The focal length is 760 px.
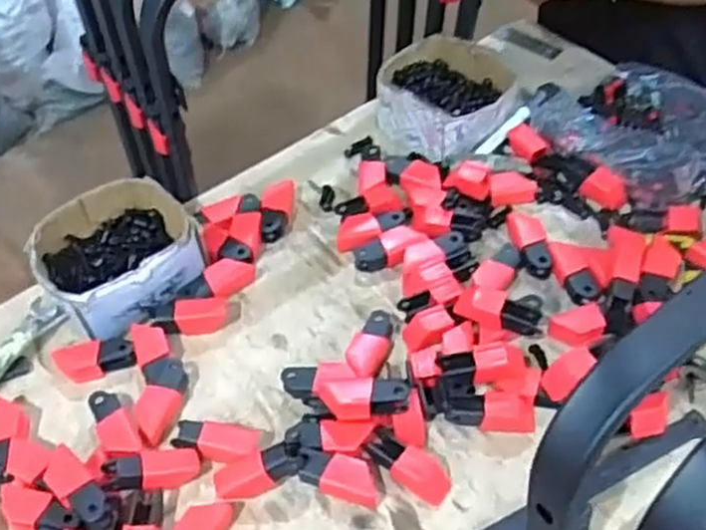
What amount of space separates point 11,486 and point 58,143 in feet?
6.63

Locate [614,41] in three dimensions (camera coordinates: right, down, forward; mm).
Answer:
(401, -342, 1163)

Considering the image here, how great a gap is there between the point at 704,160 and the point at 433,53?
403 mm

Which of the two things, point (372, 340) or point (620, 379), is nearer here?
point (620, 379)

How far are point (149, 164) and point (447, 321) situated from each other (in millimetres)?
510

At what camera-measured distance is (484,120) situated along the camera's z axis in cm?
100.8

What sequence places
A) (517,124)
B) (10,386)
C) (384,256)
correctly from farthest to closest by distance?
1. (517,124)
2. (384,256)
3. (10,386)

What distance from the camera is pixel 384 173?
3.265ft

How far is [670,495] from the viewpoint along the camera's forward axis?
0.41 meters

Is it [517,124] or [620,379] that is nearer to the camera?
[620,379]

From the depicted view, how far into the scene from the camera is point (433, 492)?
28.38 inches

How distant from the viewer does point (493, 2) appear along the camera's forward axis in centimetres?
140.3

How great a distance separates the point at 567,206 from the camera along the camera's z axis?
0.98 metres

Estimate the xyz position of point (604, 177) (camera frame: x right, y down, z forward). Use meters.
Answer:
(0.323, -0.112, 0.974)

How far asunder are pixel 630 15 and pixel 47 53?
79.87 inches

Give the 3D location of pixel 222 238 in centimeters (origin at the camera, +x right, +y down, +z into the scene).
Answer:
(-16.0, -3.2, 93.2)

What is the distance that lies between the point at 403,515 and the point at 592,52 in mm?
815

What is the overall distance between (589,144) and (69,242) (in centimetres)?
67.2

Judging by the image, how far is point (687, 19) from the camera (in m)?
1.13

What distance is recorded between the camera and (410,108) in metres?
1.02

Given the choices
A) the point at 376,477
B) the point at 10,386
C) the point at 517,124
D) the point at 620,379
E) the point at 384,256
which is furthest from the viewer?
the point at 517,124

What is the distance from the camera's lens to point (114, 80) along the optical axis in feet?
3.33
